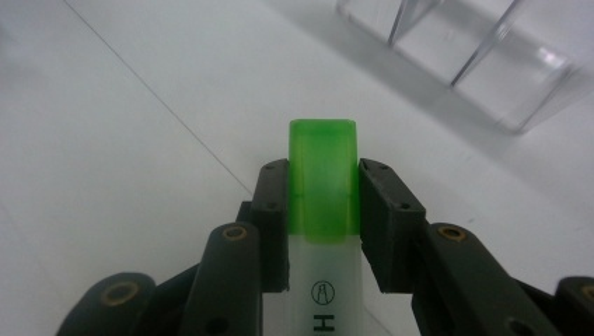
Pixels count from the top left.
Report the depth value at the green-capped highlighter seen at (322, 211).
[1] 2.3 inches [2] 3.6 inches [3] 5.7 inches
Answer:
2
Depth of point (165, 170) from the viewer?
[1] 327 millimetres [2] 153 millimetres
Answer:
2
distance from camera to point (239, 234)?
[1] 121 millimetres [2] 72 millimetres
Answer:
2
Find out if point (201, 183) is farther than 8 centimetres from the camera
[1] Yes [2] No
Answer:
1
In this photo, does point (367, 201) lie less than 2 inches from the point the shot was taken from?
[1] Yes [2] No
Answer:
2
